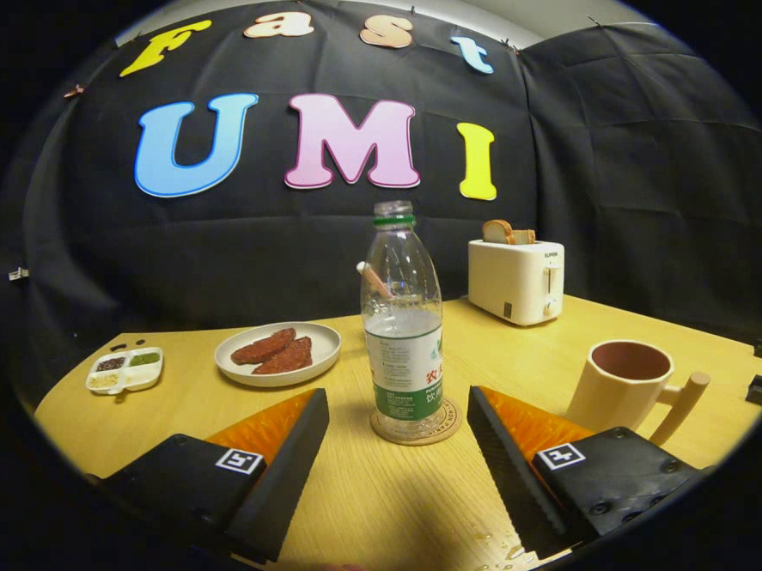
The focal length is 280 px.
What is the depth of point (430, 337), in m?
0.198
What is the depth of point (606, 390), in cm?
14.6
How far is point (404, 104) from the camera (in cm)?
63.5
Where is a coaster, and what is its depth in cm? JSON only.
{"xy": [451, 424], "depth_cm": 23.1}
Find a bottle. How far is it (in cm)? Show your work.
Pixel: (404, 326)
Opposite edges: (363, 329), (441, 318)
Span in the image = √((441 − 363)² + (329 − 318)²) = 79 px
Actual span ≈ 5.8 cm
Depth = focal length × actual span ÷ span in the image = 280 × 5.8 ÷ 79 = 20.6 cm
